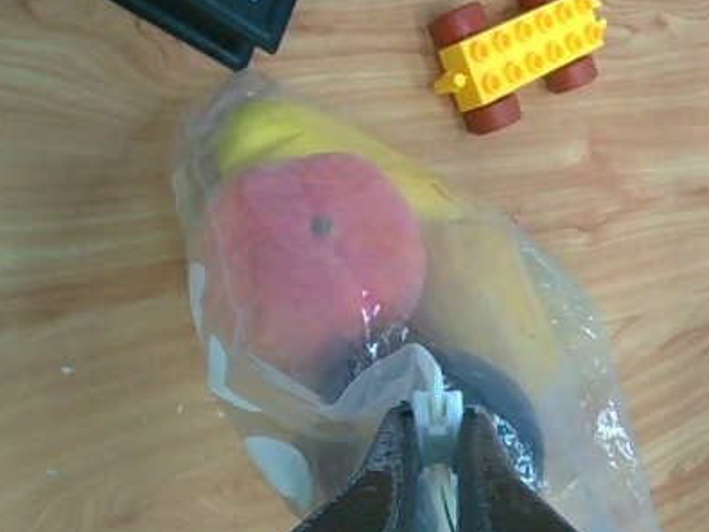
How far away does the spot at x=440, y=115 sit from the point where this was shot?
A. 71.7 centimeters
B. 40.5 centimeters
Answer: B. 40.5 centimeters
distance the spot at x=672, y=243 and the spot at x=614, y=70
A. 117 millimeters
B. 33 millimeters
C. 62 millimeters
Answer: A. 117 millimeters
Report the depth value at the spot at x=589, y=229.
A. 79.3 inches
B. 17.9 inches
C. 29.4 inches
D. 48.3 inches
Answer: B. 17.9 inches
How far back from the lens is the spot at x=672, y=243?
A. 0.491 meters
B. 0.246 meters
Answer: A. 0.491 meters
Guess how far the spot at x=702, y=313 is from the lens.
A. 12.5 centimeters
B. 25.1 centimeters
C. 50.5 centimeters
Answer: C. 50.5 centimeters
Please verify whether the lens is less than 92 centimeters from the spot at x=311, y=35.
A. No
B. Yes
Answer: B. Yes
